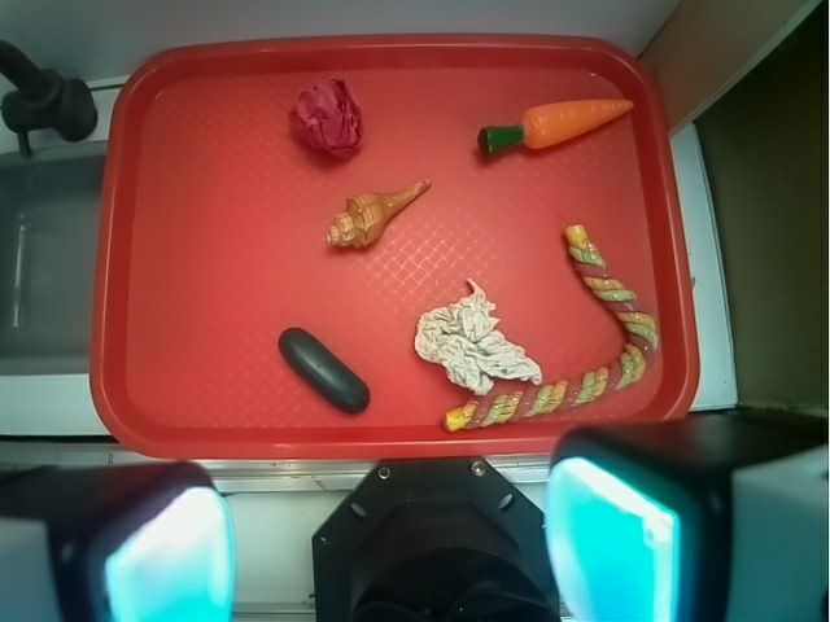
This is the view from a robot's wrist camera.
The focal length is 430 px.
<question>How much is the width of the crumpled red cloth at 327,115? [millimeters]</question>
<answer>46 mm</answer>
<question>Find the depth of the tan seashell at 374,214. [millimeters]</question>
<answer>277 mm</answer>
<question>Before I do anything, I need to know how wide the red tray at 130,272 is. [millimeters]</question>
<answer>398 mm</answer>
